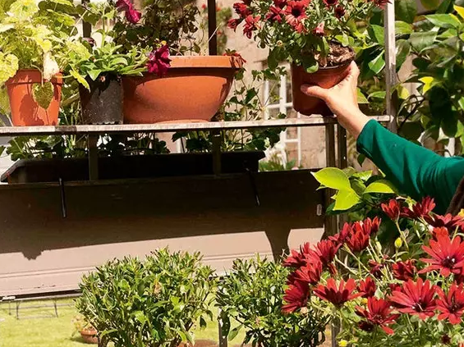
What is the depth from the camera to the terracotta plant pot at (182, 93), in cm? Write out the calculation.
Opposite edges: (121, 82), (233, 79)
Actual size across the line of sight ~ 29.5 cm
Size in pixels = sqrt((233 - 121)**2 + (82 - 79)**2) = 112 px
Focal length ~ 880 px
Distance from the camera = focal length * actual size / size in pixels = 880 * 29.5 / 112 = 231.8 cm
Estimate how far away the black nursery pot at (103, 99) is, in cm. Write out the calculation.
Opposite edges: (100, 76), (100, 124)
Actual size across the line of sight ~ 12.6 cm
Size in pixels = 124 - 76 = 48 px
Distance from the camera = focal length * actual size / size in pixels = 880 * 12.6 / 48 = 231.0 cm
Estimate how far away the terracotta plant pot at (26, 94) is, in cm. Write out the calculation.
Opposite edges: (5, 84), (63, 84)
Actual size across the line of sight ~ 14.4 cm
Size in pixels = 63 - 5 = 58 px
Distance from the camera = focal length * actual size / size in pixels = 880 * 14.4 / 58 = 218.5 cm
